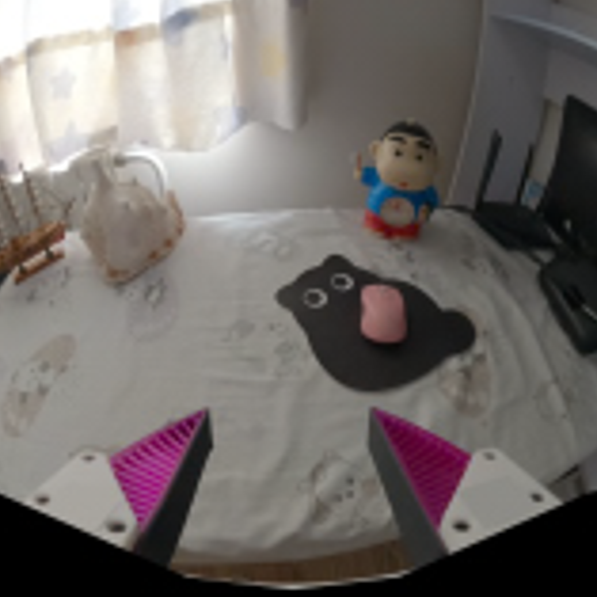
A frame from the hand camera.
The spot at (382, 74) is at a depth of 25.8 in.
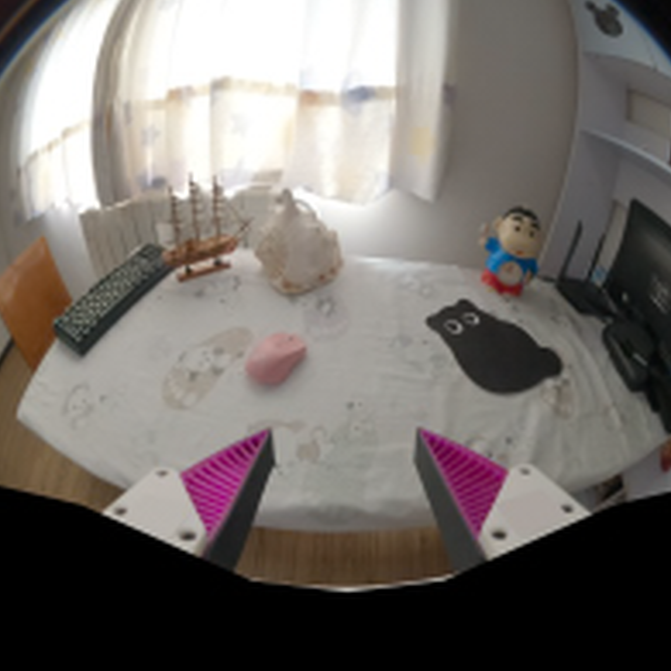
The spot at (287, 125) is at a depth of 27.8 in.
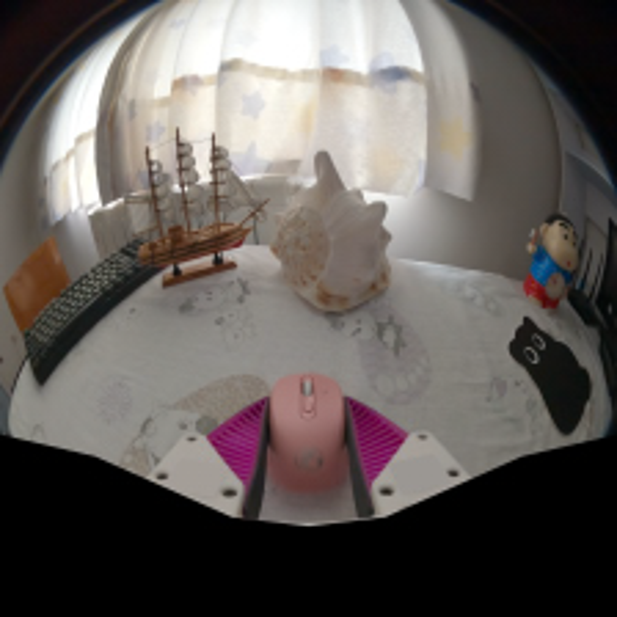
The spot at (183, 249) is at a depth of 12.4 in.
